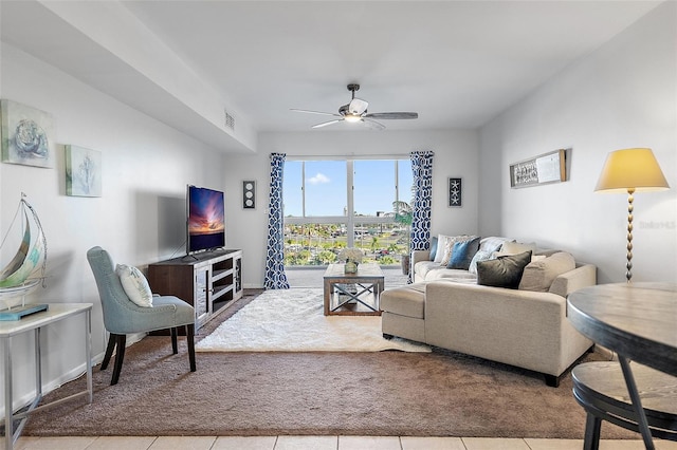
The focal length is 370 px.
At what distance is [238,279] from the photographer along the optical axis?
5297mm

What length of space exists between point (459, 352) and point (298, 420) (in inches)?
59.2

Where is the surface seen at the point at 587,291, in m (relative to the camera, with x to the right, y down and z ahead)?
(0.84, 0.22, 1.23)

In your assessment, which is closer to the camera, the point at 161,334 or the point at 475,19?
the point at 475,19

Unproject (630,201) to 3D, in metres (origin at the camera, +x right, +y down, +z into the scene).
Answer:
(1.99, -0.16, 2.50)

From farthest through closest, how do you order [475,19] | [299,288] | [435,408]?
1. [299,288]
2. [475,19]
3. [435,408]

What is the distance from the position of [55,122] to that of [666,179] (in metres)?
4.27

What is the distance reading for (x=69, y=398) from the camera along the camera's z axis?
224cm

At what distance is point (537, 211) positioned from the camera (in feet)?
13.6

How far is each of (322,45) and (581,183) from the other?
2.62 m

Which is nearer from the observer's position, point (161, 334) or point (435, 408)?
point (435, 408)

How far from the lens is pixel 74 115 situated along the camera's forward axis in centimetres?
281

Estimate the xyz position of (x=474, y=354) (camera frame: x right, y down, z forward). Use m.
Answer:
(1.06, 1.01, 2.85)

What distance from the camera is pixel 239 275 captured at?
5.36 metres

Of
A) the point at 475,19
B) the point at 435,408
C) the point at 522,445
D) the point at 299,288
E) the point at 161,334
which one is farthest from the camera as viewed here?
the point at 299,288

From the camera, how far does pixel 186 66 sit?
340 cm

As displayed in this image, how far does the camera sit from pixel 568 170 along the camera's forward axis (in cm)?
356

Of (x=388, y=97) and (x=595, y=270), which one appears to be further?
(x=388, y=97)

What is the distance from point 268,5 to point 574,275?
2925 millimetres

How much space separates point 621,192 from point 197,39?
3.43 meters

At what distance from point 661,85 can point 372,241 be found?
436 centimetres

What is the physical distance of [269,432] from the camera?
202cm

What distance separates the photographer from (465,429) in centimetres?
202
